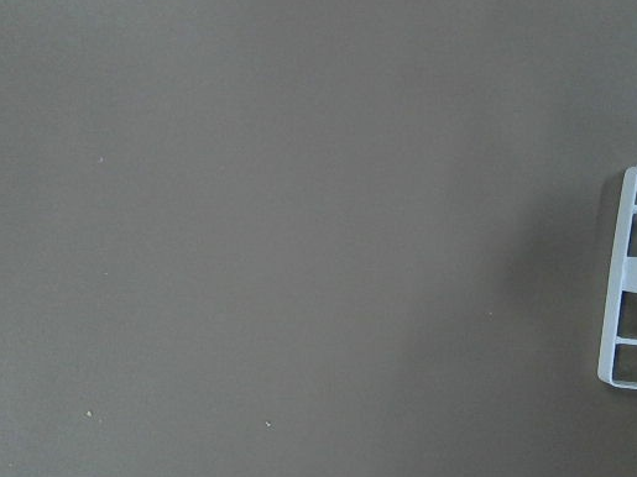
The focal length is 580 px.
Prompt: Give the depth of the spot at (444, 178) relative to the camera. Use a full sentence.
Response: The distance from the camera to the spot at (444, 178) is 348 millimetres.

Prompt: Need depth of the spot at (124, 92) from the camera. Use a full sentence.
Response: From the viewpoint of this photo, the spot at (124, 92) is 343 millimetres away.

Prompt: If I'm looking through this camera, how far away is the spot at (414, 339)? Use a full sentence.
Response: The distance from the camera to the spot at (414, 339) is 346 millimetres.

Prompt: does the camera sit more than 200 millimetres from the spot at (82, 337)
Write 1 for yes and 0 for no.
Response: 1

